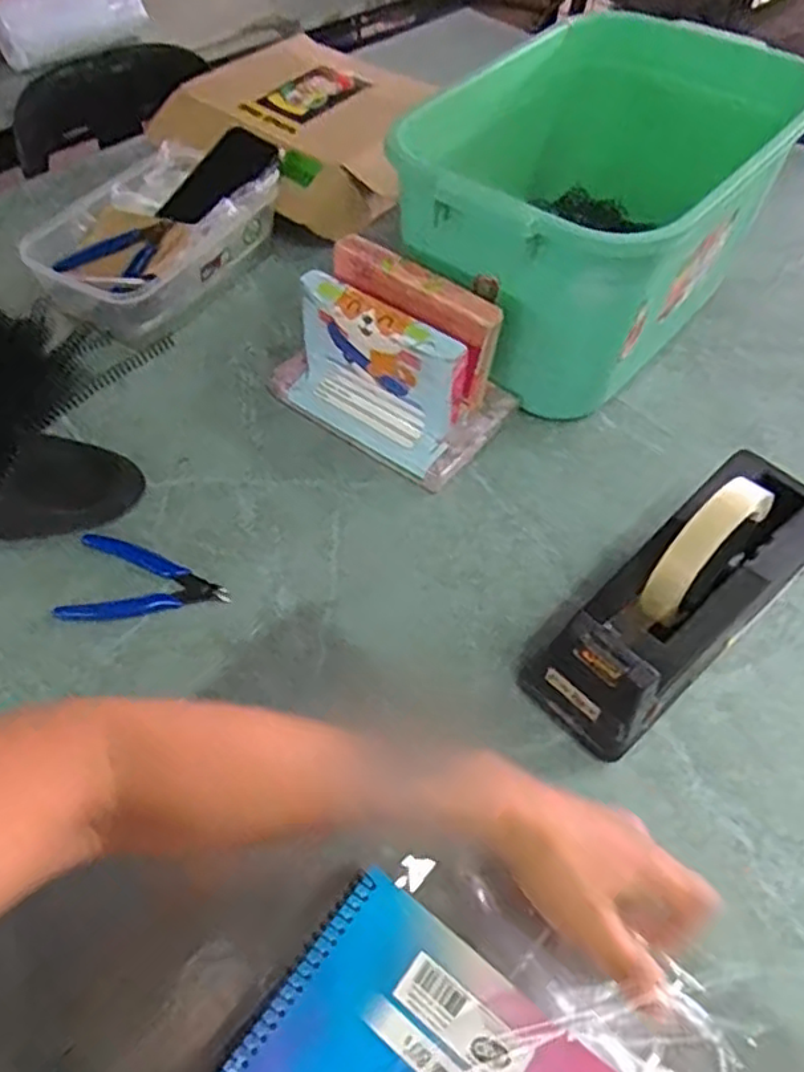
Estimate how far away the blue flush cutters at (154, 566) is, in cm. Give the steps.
Edge pixels: (52, 613), (228, 595)
Actual size: about 13.2 cm
Apparent size = sqrt((228 - 52)^2 + (613 - 595)^2) = 177 px
Focal length: about 760 px
Depth = focal length * actual size / apparent size = 760 * 13.2 / 177 = 56.7 cm
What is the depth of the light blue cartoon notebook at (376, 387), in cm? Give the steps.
Edge pixels: (305, 273), (422, 479)
Actual size: about 18.8 cm
Apparent size = sqrt((422 - 305)^2 + (479 - 273)^2) = 237 px
Depth = focal length * actual size / apparent size = 760 * 18.8 / 237 = 60.3 cm
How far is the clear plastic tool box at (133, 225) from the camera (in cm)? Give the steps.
Edge pixels: (55, 306), (278, 152)
Actual size: about 27.2 cm
Apparent size = sqrt((278 - 55)^2 + (306 - 152)^2) = 271 px
Depth = focal length * actual size / apparent size = 760 * 27.2 / 271 = 76.3 cm
